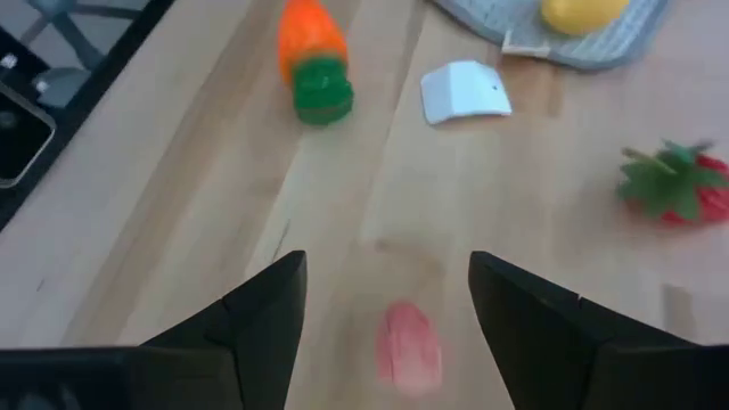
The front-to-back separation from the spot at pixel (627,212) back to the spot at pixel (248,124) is 0.046 metres.
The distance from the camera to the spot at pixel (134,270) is 0.183 metres.
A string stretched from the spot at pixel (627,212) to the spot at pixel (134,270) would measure 0.237 metres.
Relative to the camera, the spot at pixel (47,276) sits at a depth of 0.187 metres.
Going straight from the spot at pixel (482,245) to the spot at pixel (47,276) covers 0.217 metres.
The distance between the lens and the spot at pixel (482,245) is 0.171 metres.
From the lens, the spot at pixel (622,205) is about 0.171 metres away.
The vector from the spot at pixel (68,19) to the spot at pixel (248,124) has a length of 0.193 metres.
